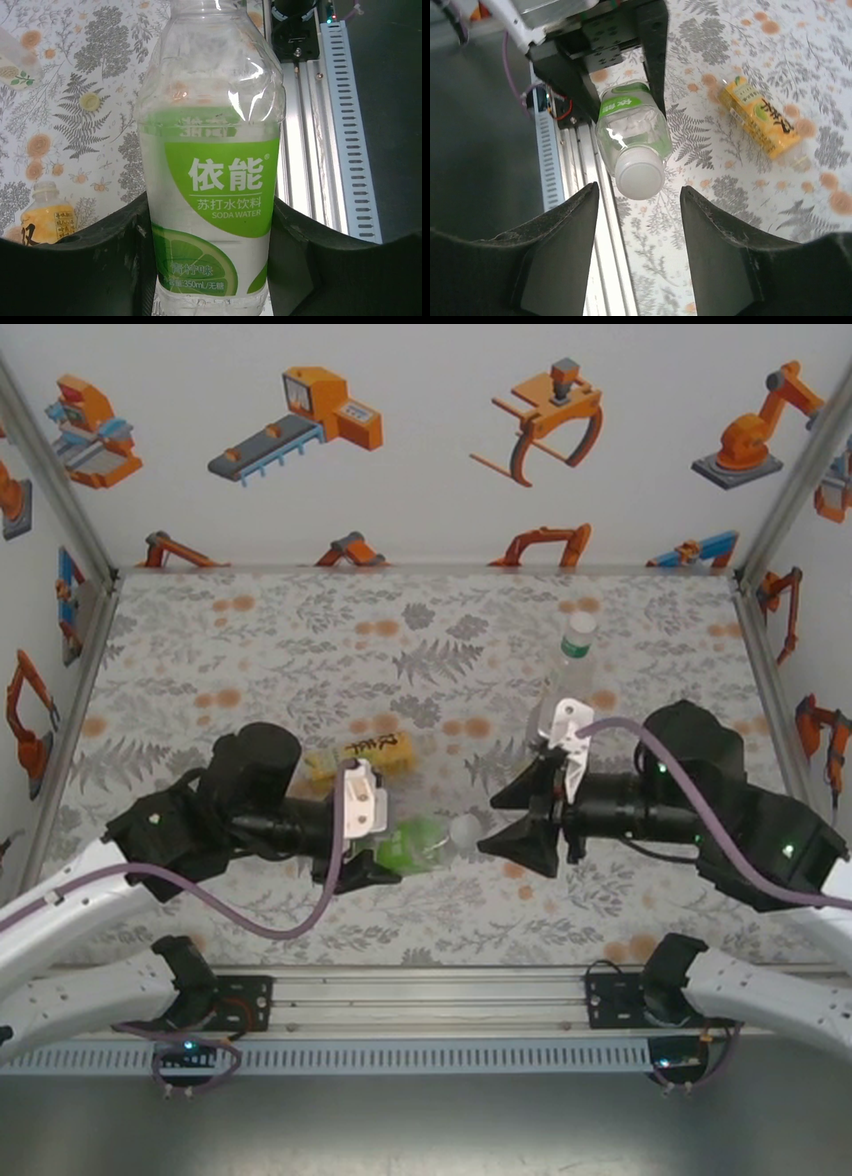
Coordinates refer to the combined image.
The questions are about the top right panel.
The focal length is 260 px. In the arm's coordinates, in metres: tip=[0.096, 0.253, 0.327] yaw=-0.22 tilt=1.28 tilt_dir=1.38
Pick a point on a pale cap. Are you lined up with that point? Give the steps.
Pale cap: pixel (639, 179)
Spot straight below the gripper: (642, 199)
Error right in the image: about -0.001 m
Error up in the image: about 0.010 m
Image right, in the arm's axes = (cos(yaw), sin(yaw)) = (cos(-0.22), sin(-0.22)) = (0.976, -0.218)
Image up, in the arm's axes = (-sin(yaw), cos(yaw)) = (0.218, 0.976)
Move = error right * image right + error up * image up = -0.001 * (0.976, -0.218) + 0.010 * (0.218, 0.976) = (0.001, 0.010) m
New position = tip + move = (0.096, 0.253) + (0.001, 0.010) = (0.097, 0.263) m
Length of the move = sqrt(0.001^2 + 0.010^2) = 0.010 m
Lined up (within 0.02 m)? 0.010 < 0.02, so yes
